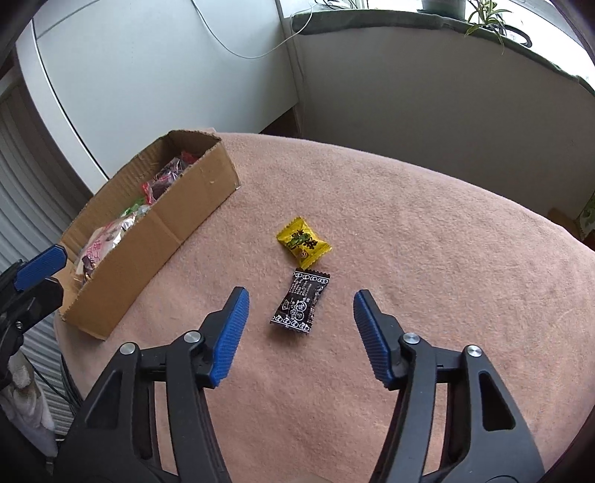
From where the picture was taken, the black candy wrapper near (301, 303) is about 15.5cm away.
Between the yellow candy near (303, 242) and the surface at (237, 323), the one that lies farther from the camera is the yellow candy near (303, 242).
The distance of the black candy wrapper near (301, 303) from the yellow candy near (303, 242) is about 5.2cm.
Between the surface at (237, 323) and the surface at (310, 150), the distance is 23.4cm.
